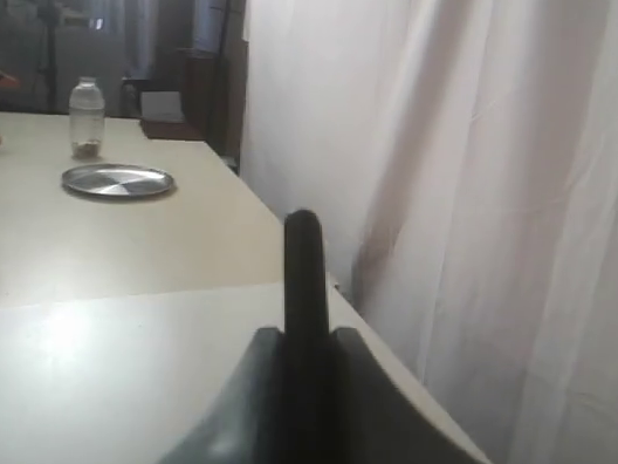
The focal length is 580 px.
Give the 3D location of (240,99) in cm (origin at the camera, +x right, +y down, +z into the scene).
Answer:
(-26.6, -51.6, 222.4)

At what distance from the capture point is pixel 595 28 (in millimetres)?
625

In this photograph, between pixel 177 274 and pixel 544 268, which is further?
pixel 177 274

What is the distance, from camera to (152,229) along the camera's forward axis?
3.943 ft

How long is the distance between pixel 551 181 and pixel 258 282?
50.0 centimetres

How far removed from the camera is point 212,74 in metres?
2.671

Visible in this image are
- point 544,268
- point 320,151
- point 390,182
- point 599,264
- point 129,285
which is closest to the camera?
point 599,264

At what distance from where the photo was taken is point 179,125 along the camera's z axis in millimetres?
2373

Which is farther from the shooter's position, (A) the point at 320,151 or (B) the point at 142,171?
(B) the point at 142,171

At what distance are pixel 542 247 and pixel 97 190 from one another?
1.067 meters

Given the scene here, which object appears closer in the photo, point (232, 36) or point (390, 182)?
point (390, 182)

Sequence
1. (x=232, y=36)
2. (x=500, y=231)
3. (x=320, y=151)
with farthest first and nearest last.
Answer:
(x=232, y=36), (x=320, y=151), (x=500, y=231)

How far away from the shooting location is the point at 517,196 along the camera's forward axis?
751 millimetres

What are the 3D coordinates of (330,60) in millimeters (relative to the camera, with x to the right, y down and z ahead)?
(51, -402, 1348)

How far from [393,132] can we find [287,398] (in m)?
1.003

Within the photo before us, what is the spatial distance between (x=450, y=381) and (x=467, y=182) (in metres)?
0.312

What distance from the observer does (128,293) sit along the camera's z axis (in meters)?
0.902

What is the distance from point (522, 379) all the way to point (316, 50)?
0.962 meters

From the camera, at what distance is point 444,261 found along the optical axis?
0.917 m

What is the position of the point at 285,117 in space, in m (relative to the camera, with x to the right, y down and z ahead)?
(-0.071, -0.338, 1.695)

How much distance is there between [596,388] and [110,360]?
564 millimetres

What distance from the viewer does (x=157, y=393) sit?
664 millimetres

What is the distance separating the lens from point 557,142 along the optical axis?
681 millimetres
